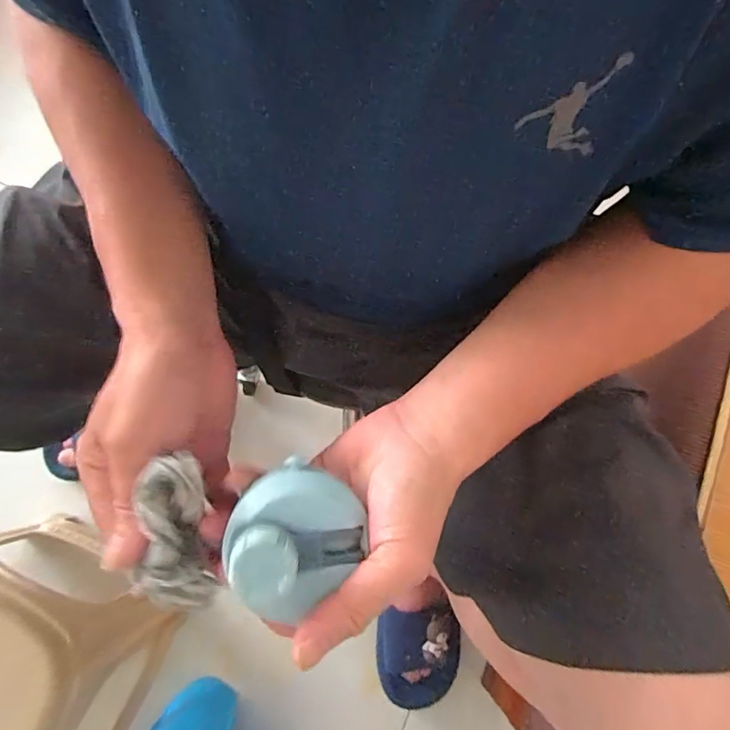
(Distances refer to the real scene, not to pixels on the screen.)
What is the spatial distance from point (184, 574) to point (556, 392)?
23.2 centimetres

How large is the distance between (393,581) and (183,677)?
0.61 m

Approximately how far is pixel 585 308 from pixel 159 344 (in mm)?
246

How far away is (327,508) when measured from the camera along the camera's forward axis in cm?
24.9

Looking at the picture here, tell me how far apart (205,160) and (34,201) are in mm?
166

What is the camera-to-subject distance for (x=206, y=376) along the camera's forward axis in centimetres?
29.3

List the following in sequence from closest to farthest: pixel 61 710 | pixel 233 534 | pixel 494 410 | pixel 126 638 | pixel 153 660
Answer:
1. pixel 233 534
2. pixel 494 410
3. pixel 61 710
4. pixel 126 638
5. pixel 153 660

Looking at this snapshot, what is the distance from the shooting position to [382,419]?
0.959 feet

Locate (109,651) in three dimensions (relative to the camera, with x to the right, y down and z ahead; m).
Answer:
(-0.282, 0.316, 0.525)

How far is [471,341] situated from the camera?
0.31 meters

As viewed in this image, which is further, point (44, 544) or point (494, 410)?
point (44, 544)

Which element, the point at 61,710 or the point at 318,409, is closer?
the point at 61,710

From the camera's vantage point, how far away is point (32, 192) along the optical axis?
363 mm

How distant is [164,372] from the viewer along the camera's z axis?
10.60 inches

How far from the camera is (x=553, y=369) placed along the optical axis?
280 mm

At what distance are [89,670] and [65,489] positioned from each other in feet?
1.38

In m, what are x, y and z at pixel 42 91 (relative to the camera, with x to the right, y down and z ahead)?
(-0.199, -0.170, 0.295)

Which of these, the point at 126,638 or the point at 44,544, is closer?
the point at 126,638

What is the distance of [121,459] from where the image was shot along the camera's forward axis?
24.9 centimetres

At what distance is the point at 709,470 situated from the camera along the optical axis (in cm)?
43.1

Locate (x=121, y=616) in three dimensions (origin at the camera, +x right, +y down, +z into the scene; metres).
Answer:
(-0.286, 0.295, 0.558)

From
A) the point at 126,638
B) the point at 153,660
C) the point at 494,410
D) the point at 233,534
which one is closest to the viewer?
the point at 233,534

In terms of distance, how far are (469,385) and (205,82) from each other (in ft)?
0.75
